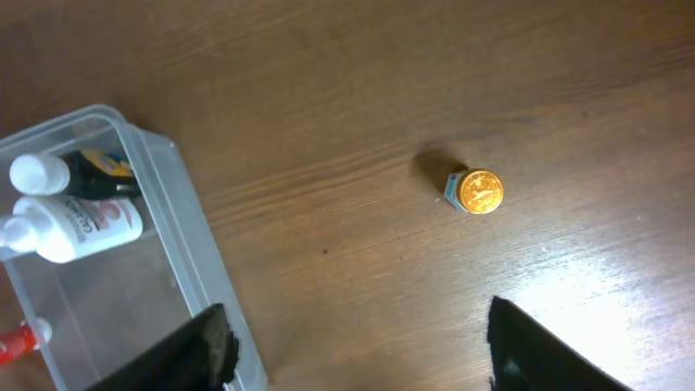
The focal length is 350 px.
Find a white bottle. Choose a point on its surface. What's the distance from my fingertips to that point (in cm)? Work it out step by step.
Where the fingertips would meet: pixel (343, 323), depth ≈ 9.5 cm
White bottle: pixel (66, 227), depth ≈ 28.0 cm
Forward = object depth - fingertip depth = 28.0 - 9.5 = 18.5 cm
Right of the fingertips ≈ -22.3 cm
Down from the fingertips ≈ -0.8 cm
Straight-line distance = √(forward² + right² + down²) = √(18.5² + (-22.3)² + (-0.8)²) = 29.0 cm
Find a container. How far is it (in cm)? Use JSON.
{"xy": [116, 298], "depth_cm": 38.2}
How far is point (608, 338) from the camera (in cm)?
37.0
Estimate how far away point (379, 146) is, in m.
0.364
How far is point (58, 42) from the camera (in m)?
0.369
